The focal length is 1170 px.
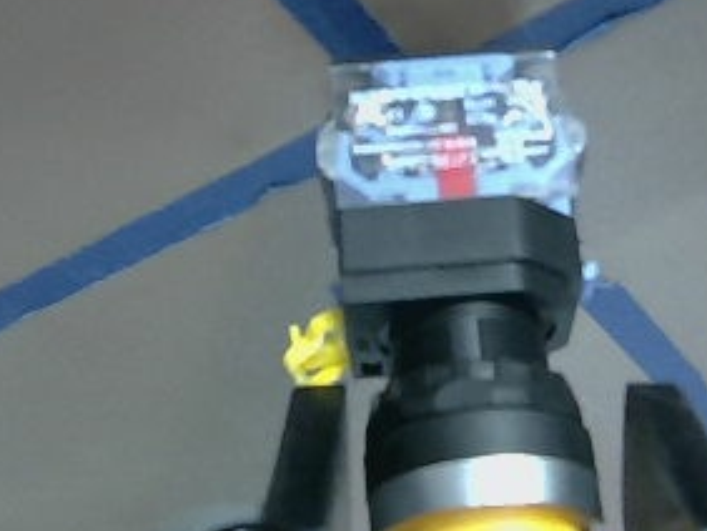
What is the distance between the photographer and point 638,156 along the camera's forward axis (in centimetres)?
20.5

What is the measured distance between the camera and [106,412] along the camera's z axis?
0.263 meters

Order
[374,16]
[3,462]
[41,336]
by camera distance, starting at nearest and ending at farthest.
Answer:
[374,16], [41,336], [3,462]

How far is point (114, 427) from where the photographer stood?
0.880 ft

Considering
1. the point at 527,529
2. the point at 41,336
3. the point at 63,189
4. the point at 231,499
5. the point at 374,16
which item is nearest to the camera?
the point at 527,529

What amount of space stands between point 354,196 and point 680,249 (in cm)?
9.9

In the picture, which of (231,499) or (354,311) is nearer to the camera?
(354,311)

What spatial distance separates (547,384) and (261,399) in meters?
0.126

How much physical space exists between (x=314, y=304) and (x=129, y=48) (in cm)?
7.6

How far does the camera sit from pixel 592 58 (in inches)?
7.26

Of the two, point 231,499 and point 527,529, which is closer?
point 527,529

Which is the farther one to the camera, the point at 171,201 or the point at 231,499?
the point at 231,499

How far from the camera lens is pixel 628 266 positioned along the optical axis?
23.2 cm

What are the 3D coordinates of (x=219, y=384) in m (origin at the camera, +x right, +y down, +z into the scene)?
(-0.029, 0.025, 0.257)

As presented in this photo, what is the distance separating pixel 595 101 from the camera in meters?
0.193

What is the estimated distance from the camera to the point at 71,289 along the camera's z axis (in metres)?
0.226

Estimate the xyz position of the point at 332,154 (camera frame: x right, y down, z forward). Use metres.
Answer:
(-0.003, -0.015, 0.156)

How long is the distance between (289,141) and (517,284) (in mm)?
61

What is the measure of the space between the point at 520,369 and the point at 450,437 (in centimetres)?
1.3

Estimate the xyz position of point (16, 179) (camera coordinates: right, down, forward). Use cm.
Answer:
(-5.7, -1.5, 19.9)

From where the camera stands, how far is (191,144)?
0.639ft

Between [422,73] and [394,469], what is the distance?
55 millimetres

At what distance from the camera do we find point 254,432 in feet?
0.903
